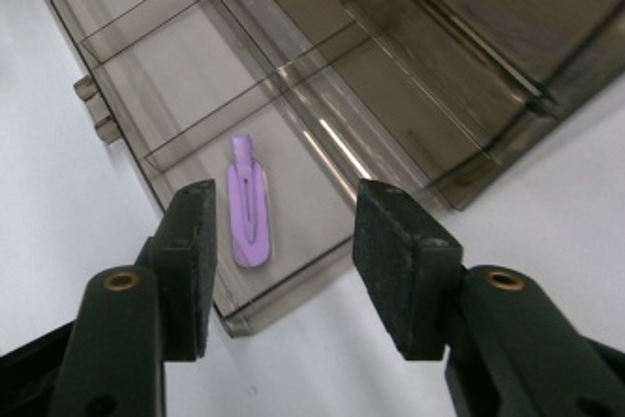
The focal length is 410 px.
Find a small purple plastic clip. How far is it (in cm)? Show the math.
Pixel: (244, 171)
Edge pixels: (243, 133), (252, 264)
Apparent span = √((252 − 243)² + (264 − 133)²) = 131 px
Actual span ≈ 5.5 cm
Depth = focal length × actual span ÷ apparent span = 410 × 5.5 ÷ 131 = 17.2 cm
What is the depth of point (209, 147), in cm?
18.0
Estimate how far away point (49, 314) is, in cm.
16.8
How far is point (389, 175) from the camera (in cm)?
16.2
